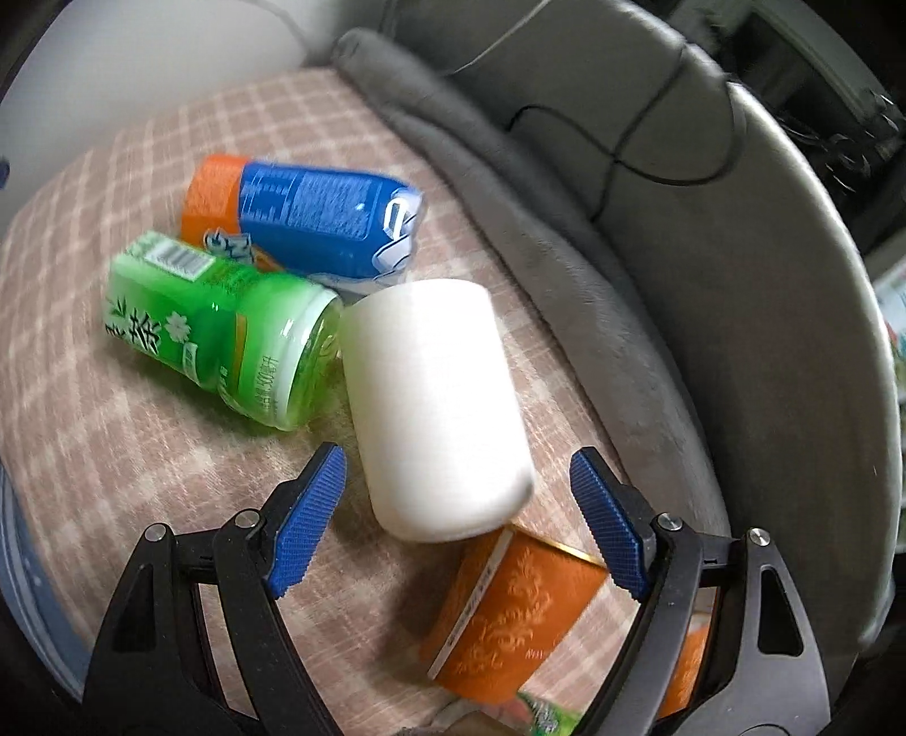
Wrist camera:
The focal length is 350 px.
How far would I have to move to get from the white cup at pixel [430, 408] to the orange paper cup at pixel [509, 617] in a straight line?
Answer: 3.5 in.
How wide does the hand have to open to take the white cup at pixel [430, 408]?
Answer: 2.5 in.
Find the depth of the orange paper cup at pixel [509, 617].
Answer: 4.1 in.
